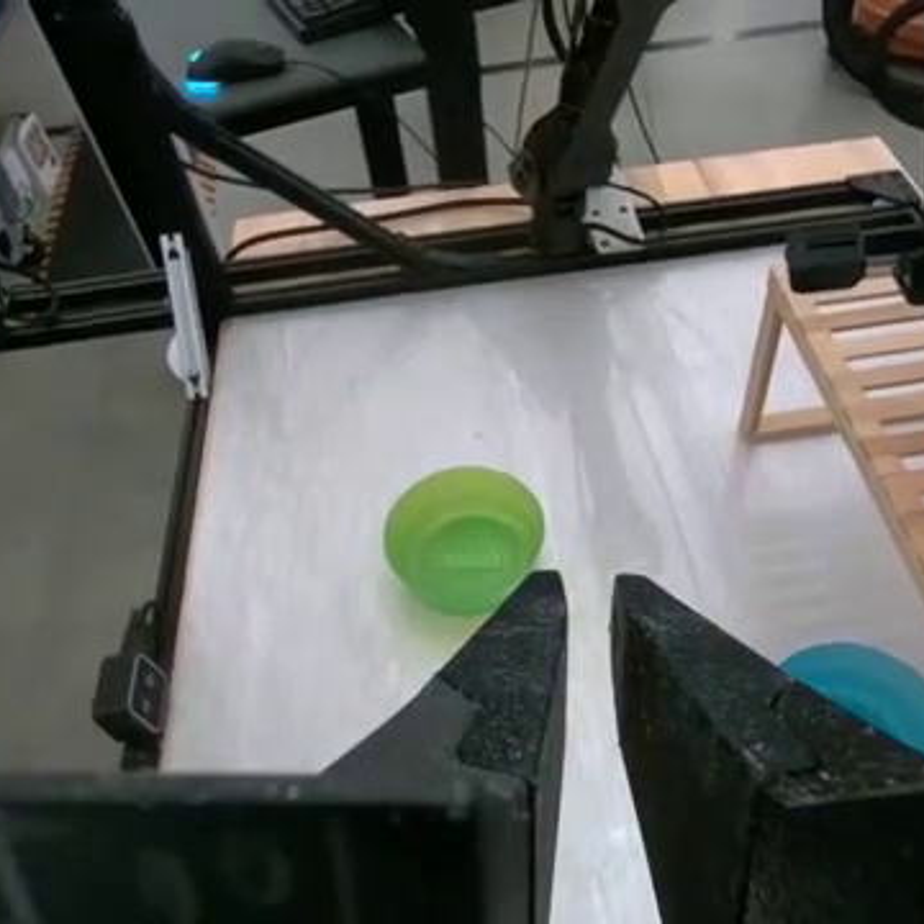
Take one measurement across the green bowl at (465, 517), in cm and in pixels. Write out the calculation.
Actual span ≈ 12.0 cm
Edge pixels: (410, 590), (517, 483)
Apparent span = √((517 - 410)² + (590 - 483)²) = 151 px
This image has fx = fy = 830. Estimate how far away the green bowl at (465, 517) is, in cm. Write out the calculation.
Distance from the camera = focal length × actual span / apparent span = 830 × 12.0 / 151 = 66.0 cm
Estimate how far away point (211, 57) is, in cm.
112.0
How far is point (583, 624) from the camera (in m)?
0.632
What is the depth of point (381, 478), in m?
0.744
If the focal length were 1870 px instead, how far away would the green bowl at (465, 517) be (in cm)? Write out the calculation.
Distance from the camera = focal length × actual span / apparent span = 1870 × 12.0 / 151 = 148.6 cm
